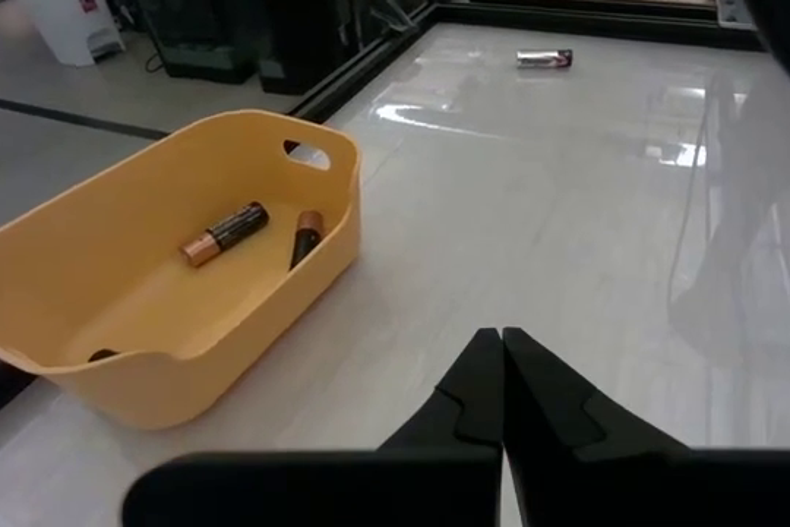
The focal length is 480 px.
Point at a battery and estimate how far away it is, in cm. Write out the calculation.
Location: (530, 57)
Opposite edges: (517, 59), (572, 59)
Size in pixels = 572 − 517 = 55 px
Physical size ≈ 4.9 cm
Distance from the camera = focal length × physical size / size in pixels = 480 × 4.9 / 55 = 42.8 cm
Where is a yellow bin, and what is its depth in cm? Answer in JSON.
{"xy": [94, 287], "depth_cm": 22.2}
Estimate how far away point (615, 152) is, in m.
0.319
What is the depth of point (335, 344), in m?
0.214
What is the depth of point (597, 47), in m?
0.449
